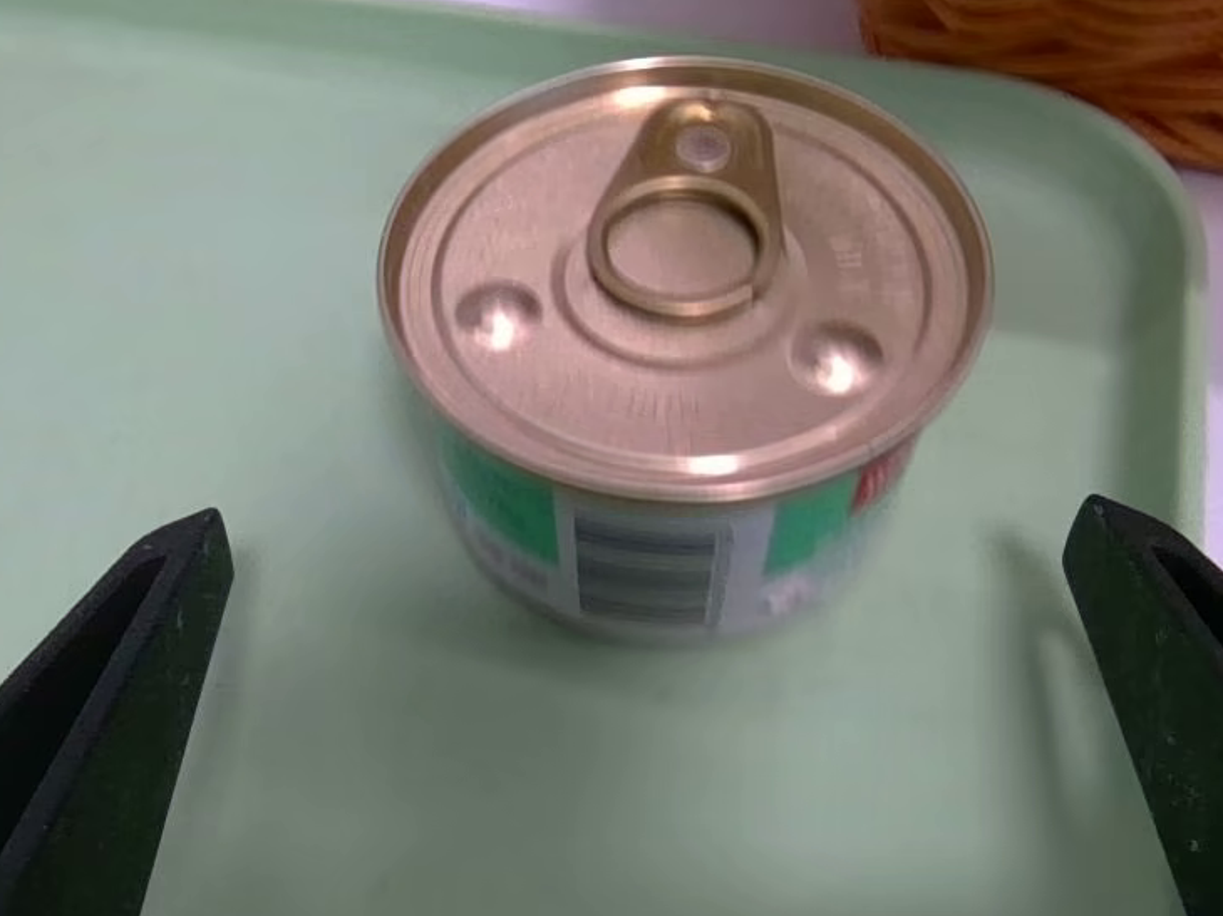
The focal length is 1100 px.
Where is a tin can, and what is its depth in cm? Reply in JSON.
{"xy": [684, 288], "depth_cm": 11.9}
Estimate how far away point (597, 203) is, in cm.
12.6
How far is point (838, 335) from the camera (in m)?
0.116
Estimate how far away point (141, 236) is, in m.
0.195
